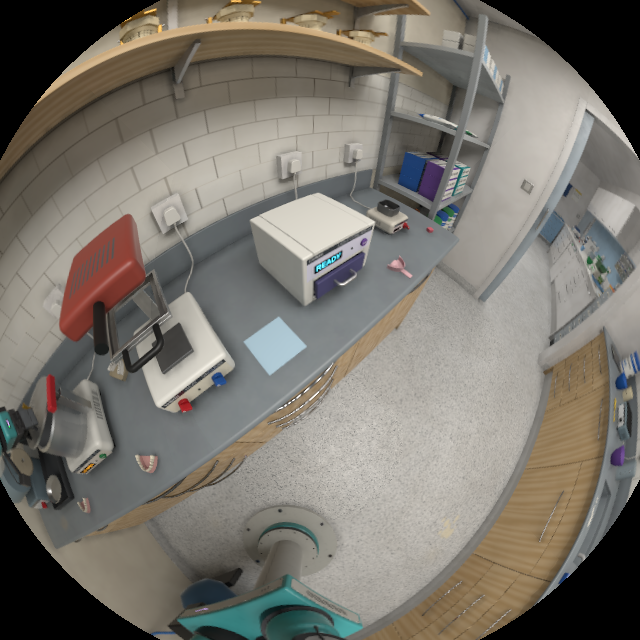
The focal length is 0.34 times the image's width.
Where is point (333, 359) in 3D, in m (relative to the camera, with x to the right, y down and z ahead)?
(0.031, 0.091, 0.488)

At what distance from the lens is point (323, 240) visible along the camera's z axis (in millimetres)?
446

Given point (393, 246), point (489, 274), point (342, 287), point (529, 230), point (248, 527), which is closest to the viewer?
point (342, 287)

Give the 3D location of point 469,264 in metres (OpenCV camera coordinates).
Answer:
(1.384, -0.514, 1.616)

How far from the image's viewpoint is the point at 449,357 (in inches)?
55.89

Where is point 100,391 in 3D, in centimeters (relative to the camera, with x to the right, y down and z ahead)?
(-66.5, 21.7, 38.1)

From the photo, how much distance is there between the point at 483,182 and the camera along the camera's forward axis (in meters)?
1.069

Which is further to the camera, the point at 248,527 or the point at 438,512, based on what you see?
the point at 438,512

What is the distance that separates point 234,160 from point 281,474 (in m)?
1.463

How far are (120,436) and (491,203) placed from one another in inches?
92.81

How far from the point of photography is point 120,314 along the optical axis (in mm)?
501

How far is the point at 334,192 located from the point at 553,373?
2.426m

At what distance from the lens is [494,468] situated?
0.933 meters

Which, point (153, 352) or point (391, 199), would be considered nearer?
point (153, 352)

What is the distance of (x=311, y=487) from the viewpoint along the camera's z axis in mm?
969

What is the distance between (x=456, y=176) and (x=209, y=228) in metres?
1.198

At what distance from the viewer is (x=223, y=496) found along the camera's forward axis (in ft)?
2.918

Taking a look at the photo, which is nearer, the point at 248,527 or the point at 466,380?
the point at 248,527

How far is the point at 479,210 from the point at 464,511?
224.5 cm

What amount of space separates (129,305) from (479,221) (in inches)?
87.96

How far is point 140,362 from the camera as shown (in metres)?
0.221

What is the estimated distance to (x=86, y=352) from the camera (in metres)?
0.433

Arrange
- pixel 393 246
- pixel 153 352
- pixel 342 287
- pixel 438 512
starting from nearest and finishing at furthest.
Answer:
pixel 153 352 < pixel 342 287 < pixel 393 246 < pixel 438 512
